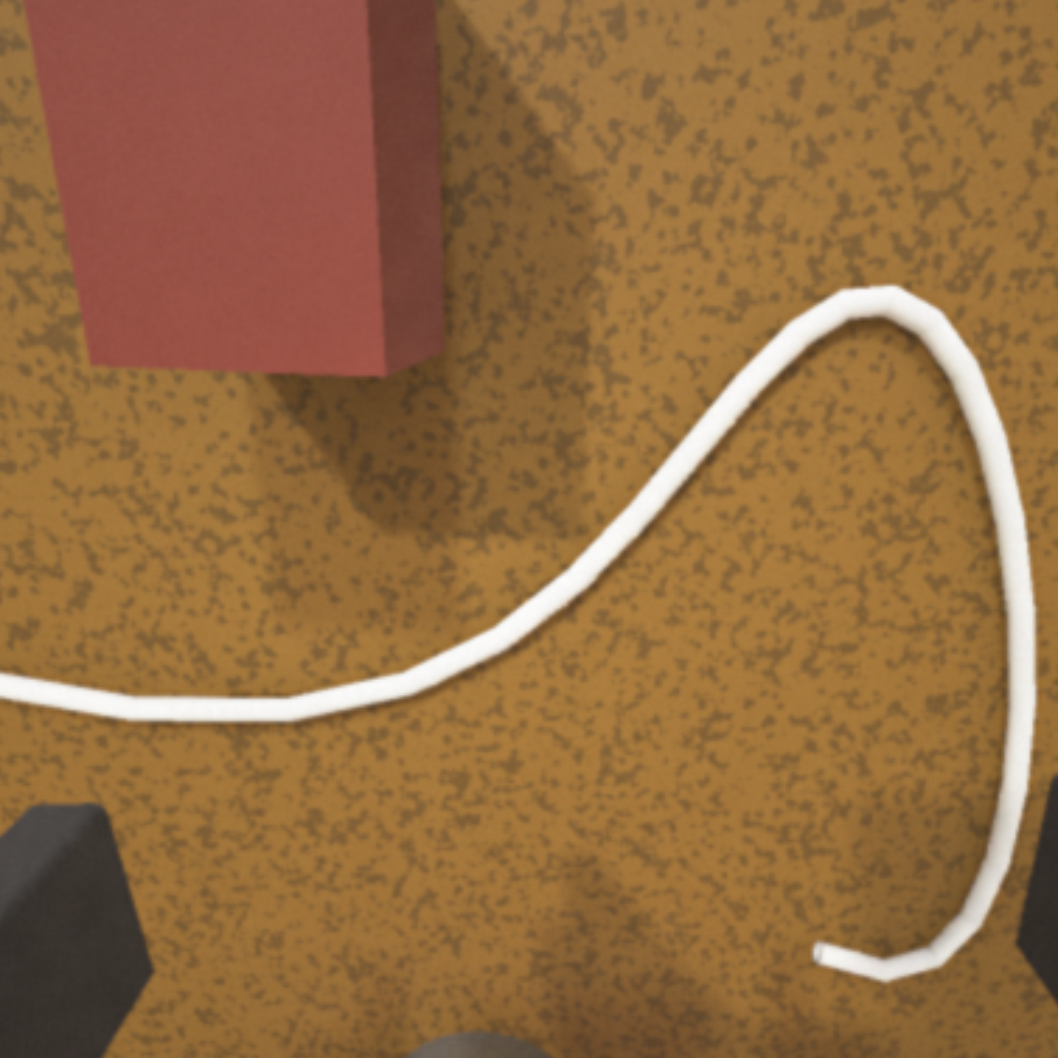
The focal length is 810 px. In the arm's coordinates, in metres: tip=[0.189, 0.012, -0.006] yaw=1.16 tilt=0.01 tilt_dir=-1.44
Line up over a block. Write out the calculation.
Block: at (237, 110)
Spot straight below the gripper: (578, 580)
Offset right in the picture ≈ -0.038 m
Offset up in the picture ≈ 0.078 m
Picture right, in the arm's axes = (cos(yaw), sin(yaw)) = (cos(1.16), sin(1.16)) = (0.399, 0.917)
Picture up, in the arm's axes = (-sin(yaw), cos(yaw)) = (-0.917, 0.399)
Move = offset right × picture right + offset up × picture up = -0.038 × (0.399, 0.917) + 0.078 × (-0.917, 0.399) = (-0.087, -0.004) m
Goal = tip + move = (0.189, 0.012) + (-0.087, -0.004) = (0.102, 0.008) m
Length of the move = √((-0.087)² + (-0.004)²) = 0.087 m
Lined up before the move (within 0.02 m)? 0.087 ≥ 0.02, so no
